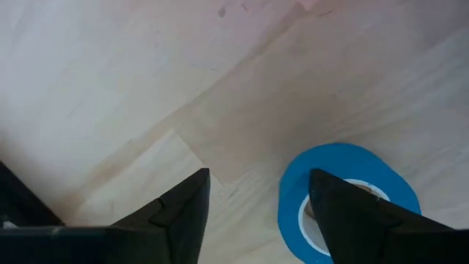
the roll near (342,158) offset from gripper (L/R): Right by 3.8 centimeters.
